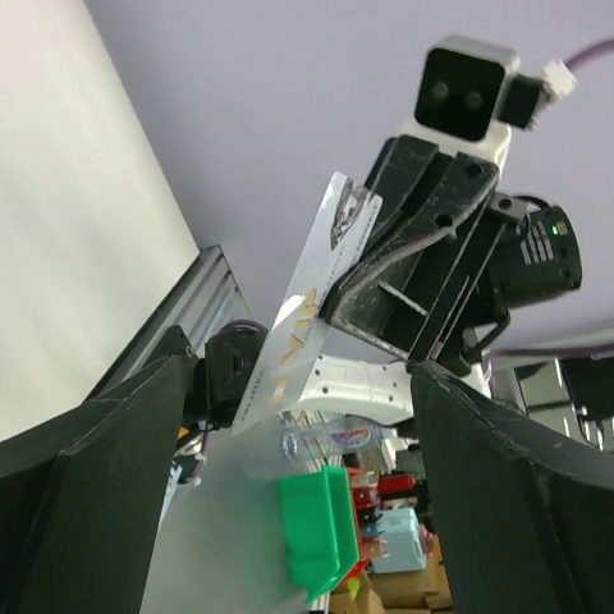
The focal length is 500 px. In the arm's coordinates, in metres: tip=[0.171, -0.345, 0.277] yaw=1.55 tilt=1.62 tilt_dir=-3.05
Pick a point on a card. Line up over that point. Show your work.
Card: pixel (319, 301)
Going straight down, the gripper lands at: (261, 381)
Gap right in the image: about 0.000 m
Gap up in the image: about 0.029 m
Image right, in the arm's axes = (cos(yaw), sin(yaw)) = (cos(1.55), sin(1.55)) = (0.021, 1.000)
Image up, in the arm's axes = (-sin(yaw), cos(yaw)) = (-1.000, 0.021)
Move = gap right * image right + gap up * image up = 0.000 * (0.021, 1.000) + 0.029 * (-1.000, 0.021) = (-0.029, 0.001) m
Goal = tip + move = (0.171, -0.345) + (-0.029, 0.001) = (0.142, -0.344) m
Length of the move = sqrt((-0.029)^2 + 0.001^2) = 0.029 m
Already lined up (within 0.02 m)? 0.029 >= 0.02, so no
